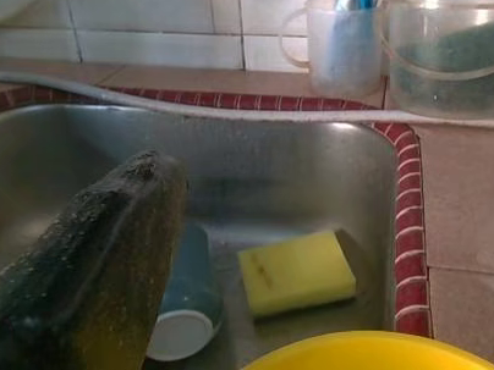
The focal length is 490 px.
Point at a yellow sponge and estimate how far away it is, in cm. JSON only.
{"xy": [303, 271], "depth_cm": 43.1}
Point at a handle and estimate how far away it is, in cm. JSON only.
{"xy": [295, 62], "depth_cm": 49.3}
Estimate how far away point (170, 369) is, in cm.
37.8
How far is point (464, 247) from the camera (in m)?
0.27
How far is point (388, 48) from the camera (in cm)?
38.7
